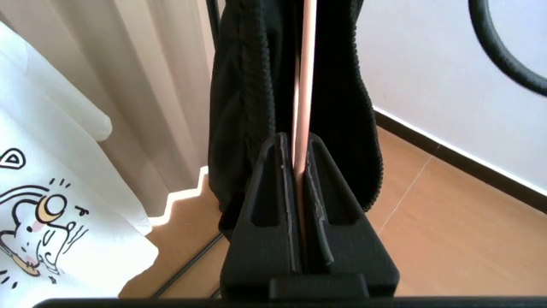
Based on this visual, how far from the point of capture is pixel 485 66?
1018 millimetres

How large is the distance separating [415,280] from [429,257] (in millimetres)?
121

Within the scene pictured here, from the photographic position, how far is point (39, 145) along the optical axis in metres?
0.458

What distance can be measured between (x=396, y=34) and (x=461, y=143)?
0.589 meters

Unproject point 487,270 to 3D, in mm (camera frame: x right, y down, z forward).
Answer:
(855, 455, 1084)

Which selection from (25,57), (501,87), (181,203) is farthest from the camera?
(181,203)

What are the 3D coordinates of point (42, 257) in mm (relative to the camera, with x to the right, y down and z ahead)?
(-400, 178, 476)

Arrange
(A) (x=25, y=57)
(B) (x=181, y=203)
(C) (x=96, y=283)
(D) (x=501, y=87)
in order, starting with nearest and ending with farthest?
(A) (x=25, y=57), (C) (x=96, y=283), (D) (x=501, y=87), (B) (x=181, y=203)

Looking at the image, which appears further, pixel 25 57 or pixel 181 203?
pixel 181 203

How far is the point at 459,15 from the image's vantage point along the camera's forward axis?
3.167ft

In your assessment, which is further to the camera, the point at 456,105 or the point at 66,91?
the point at 456,105

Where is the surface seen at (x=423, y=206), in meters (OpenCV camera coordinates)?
(0.706, 0.236, 1.280)

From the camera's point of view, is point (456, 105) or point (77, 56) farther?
point (456, 105)

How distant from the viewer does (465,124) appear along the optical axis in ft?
3.952

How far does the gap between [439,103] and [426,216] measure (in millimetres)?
505

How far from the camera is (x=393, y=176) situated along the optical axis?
1392 mm

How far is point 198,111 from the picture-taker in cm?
114.8

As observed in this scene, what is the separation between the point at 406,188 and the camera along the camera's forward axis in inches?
52.97

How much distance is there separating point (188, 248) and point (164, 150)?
42.7 cm

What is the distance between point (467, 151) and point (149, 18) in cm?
141.1

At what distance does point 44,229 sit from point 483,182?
66.07 inches

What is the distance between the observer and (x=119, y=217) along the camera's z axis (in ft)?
2.174

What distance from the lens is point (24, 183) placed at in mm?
435
